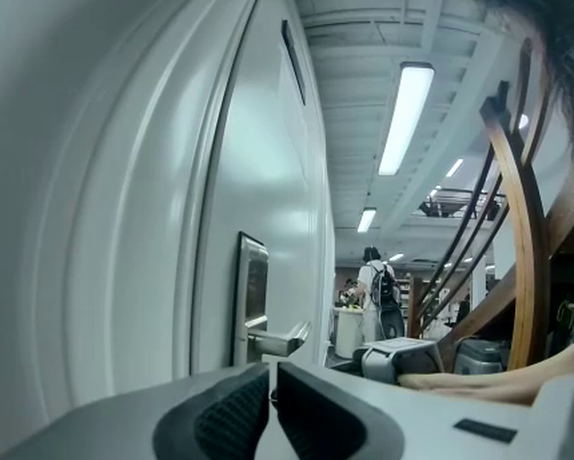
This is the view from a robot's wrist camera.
What is the distance between the surface at (299, 379) and the ceiling light near (402, 119), measured point to point?

Close to 168.4 cm.

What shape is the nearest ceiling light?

A long rectangle

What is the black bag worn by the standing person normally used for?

Carrying belongings on the back

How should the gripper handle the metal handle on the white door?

Grip the lever and press it down gently

